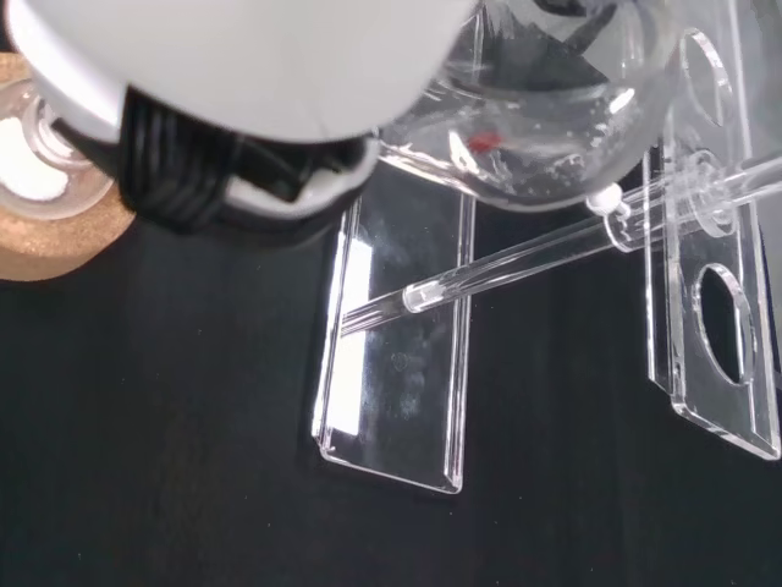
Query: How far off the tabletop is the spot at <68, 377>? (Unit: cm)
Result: 0.0 cm
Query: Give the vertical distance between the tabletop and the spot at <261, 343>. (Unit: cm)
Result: 0.0 cm
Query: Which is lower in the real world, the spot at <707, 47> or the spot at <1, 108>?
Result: the spot at <1, 108>
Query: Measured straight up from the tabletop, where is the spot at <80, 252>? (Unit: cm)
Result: 3.0 cm
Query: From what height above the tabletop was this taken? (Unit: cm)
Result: 28.8 cm
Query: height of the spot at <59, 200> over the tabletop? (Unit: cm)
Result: 3.6 cm
